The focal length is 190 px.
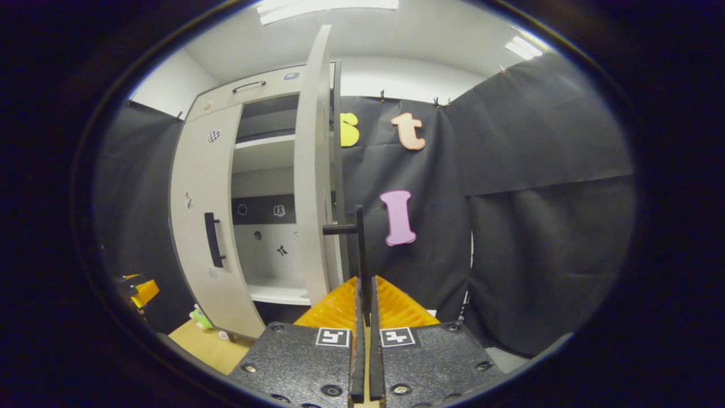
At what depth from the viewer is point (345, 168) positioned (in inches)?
36.20

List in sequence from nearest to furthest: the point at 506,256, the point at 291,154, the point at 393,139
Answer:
1. the point at 291,154
2. the point at 506,256
3. the point at 393,139

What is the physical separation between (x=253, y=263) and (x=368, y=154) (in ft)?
2.717

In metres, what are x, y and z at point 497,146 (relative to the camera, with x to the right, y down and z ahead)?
(0.656, -0.344, 0.661)

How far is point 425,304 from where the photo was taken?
0.931 metres

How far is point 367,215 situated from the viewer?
2.983ft

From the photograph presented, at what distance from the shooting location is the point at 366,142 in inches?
37.05

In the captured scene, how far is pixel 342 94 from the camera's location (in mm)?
936

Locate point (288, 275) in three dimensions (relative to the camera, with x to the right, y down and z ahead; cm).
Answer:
(-30.6, 31.1, 64.9)

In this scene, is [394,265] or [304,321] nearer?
[304,321]

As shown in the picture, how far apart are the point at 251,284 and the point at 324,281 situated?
607 mm

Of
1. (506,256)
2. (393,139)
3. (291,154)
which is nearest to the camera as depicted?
(291,154)

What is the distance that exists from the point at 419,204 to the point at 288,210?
643 mm

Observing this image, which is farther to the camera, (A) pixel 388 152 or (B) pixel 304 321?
(A) pixel 388 152

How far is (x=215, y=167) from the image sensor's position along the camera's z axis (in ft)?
1.076

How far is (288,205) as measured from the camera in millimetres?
638

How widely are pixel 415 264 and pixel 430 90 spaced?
131.3 cm

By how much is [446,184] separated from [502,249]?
521 millimetres

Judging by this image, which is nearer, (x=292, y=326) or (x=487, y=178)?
(x=292, y=326)

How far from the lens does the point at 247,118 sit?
0.430 meters

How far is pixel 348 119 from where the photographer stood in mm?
927

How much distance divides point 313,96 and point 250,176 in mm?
643

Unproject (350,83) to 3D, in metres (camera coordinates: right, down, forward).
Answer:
(-0.086, -0.950, 0.944)
